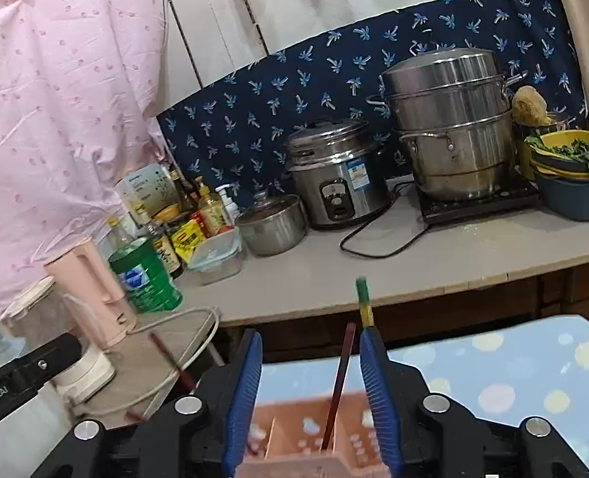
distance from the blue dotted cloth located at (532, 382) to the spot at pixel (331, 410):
27 cm
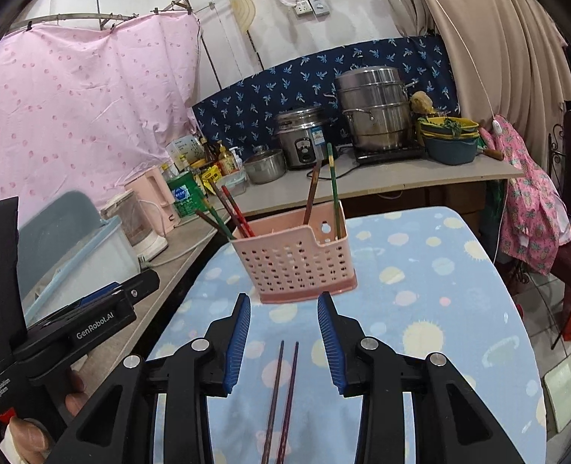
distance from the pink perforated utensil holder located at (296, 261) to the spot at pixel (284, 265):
2 cm
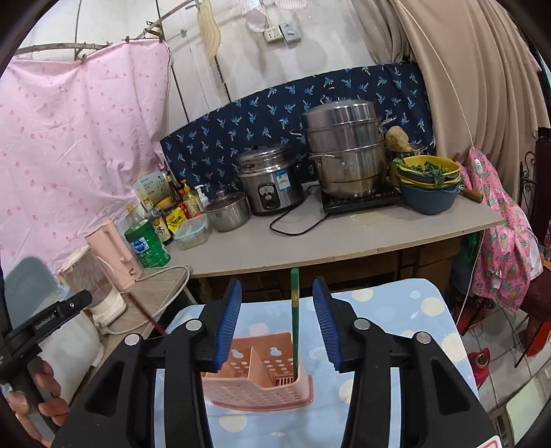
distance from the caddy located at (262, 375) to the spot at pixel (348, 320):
26 cm
